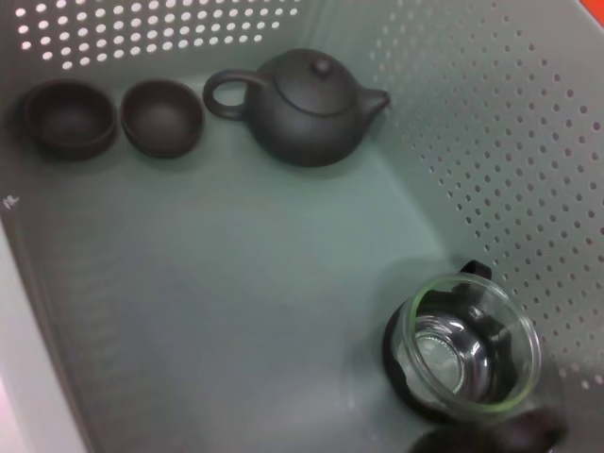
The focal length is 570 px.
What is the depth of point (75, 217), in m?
0.32
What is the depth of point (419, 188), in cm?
38.3
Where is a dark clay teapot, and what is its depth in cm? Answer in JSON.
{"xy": [307, 110], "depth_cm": 34.3}
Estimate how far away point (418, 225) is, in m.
0.39
